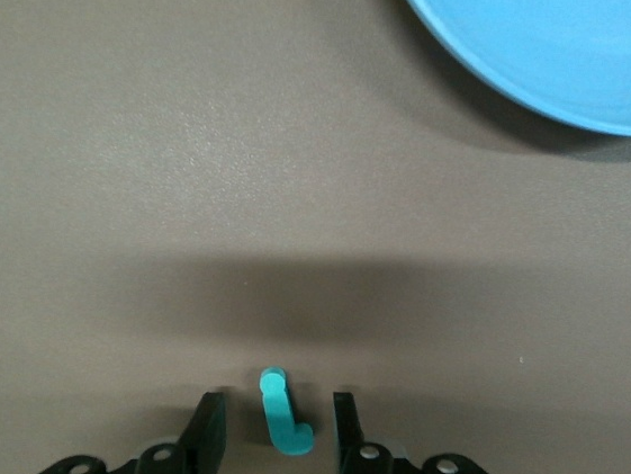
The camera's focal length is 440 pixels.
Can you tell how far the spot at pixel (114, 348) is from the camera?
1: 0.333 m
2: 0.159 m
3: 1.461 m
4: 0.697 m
2: 0.159 m

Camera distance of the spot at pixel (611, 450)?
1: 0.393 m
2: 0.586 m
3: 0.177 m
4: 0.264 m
3: 0.177 m

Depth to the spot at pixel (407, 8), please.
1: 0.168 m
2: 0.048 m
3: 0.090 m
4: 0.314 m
1: 0.168 m

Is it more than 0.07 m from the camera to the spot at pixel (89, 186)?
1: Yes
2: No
1: Yes

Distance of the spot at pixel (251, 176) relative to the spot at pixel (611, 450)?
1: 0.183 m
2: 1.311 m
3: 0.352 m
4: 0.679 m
1: 0.183 m

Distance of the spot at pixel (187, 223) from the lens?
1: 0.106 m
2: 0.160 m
2: 0.160 m

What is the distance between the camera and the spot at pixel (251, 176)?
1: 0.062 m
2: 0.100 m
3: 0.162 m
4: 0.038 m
3: 0.162 m

